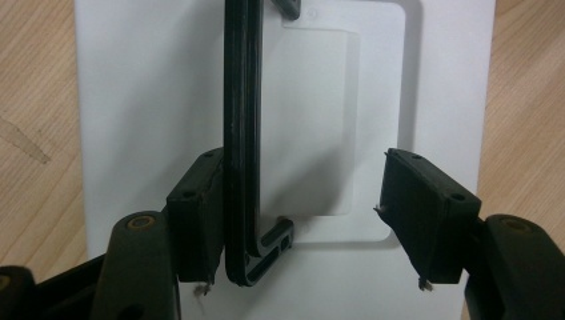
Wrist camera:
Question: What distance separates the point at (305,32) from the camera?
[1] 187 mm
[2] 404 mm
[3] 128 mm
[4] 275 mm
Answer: [3] 128 mm

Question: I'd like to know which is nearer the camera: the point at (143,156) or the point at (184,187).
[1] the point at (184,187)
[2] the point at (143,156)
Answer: [1] the point at (184,187)

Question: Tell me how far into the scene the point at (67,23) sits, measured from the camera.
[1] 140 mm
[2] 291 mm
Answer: [1] 140 mm

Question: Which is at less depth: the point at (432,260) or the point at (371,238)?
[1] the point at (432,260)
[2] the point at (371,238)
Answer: [1] the point at (432,260)

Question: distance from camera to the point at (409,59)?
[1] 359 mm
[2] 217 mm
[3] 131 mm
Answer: [3] 131 mm

